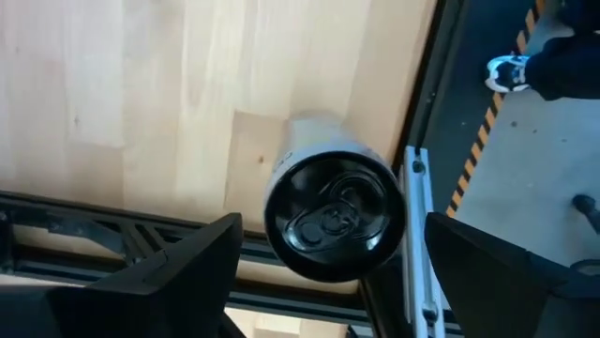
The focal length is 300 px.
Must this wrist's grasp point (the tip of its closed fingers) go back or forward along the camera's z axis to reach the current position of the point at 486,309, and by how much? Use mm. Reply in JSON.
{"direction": "back", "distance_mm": 35}

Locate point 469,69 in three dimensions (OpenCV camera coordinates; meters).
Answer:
(0.555, -0.343, 1.004)

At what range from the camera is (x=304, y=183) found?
11.8cm

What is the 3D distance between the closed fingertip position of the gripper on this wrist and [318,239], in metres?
0.017

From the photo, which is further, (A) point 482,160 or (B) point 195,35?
(A) point 482,160

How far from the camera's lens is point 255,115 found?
0.262 metres

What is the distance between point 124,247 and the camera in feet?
0.826

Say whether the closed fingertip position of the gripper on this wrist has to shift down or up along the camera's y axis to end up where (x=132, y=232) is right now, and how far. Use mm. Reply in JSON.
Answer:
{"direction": "down", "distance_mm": 32}

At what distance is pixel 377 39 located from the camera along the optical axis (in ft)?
0.804

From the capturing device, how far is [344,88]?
0.256m

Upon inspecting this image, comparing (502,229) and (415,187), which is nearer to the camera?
(415,187)

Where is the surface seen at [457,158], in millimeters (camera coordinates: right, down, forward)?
(569, -51, 1107)

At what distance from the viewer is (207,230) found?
0.089 meters

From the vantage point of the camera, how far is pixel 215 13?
0.237 metres

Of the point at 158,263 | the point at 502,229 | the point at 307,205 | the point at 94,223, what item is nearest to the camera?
the point at 158,263

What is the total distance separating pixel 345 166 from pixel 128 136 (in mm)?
228

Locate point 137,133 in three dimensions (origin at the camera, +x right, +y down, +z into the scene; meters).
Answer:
(-0.145, -0.034, 0.265)

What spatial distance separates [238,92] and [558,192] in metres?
1.402

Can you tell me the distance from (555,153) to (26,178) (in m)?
1.469

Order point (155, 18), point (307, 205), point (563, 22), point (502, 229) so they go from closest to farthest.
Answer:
point (307, 205) < point (155, 18) < point (563, 22) < point (502, 229)

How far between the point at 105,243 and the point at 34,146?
0.109 metres

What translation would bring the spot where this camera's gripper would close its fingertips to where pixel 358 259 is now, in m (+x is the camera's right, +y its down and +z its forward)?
(0.013, 0.017, 0.017)

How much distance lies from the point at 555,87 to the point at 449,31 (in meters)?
0.847

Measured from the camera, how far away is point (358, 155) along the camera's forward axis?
0.379 feet

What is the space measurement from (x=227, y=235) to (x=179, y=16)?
0.217 m

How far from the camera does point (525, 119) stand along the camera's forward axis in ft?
3.542

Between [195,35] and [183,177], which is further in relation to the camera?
[183,177]
